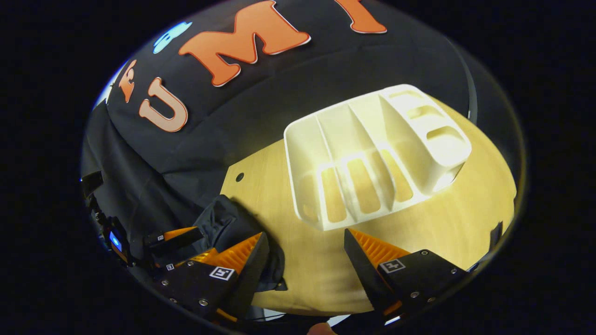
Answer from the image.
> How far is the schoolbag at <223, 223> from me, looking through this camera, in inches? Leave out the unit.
15.5
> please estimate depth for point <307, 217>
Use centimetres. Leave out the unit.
25.7
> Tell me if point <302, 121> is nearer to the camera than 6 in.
no
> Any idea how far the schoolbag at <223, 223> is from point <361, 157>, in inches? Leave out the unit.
18.0
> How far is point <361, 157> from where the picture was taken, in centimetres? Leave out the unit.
38.7
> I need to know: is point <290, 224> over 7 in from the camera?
yes
